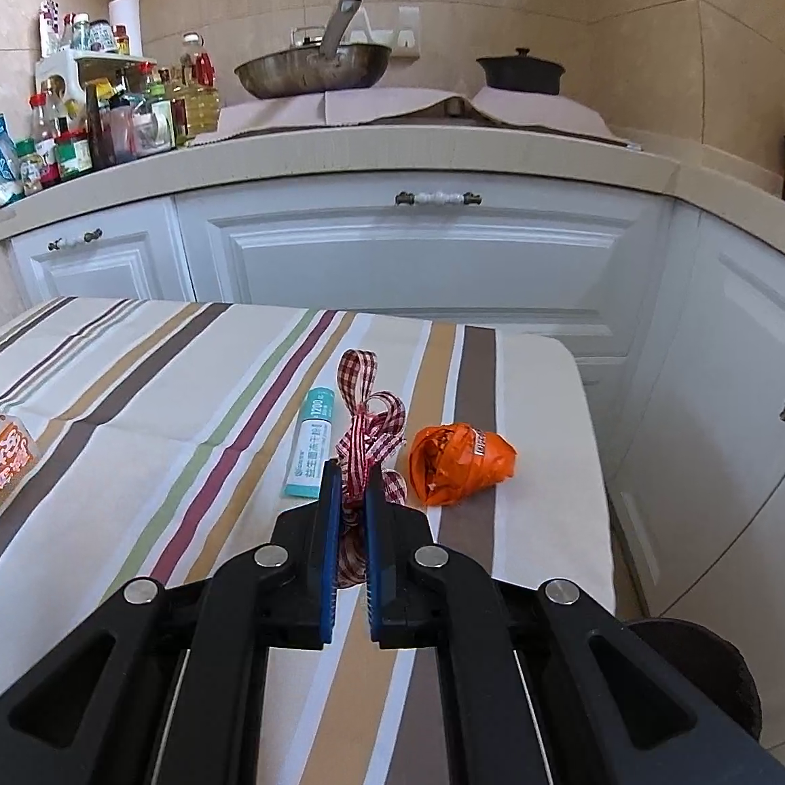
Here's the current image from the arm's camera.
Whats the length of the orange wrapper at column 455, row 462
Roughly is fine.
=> 6cm
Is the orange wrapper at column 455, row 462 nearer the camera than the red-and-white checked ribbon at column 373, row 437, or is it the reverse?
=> the red-and-white checked ribbon
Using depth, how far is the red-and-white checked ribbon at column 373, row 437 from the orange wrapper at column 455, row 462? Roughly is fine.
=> 9cm
